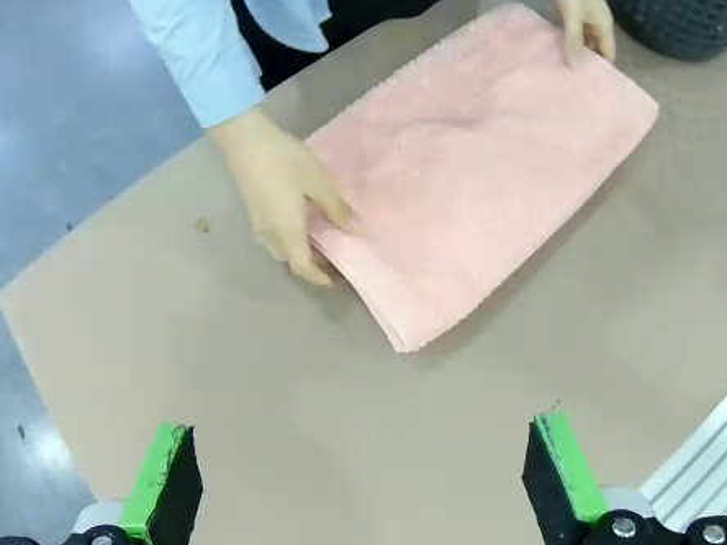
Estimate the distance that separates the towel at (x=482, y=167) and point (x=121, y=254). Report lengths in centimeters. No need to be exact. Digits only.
40
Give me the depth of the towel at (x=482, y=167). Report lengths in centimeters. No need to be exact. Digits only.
60
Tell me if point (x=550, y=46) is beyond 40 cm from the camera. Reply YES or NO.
YES
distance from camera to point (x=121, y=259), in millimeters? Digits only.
614
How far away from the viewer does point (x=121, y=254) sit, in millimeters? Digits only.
615
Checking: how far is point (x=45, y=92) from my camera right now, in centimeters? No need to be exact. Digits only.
181
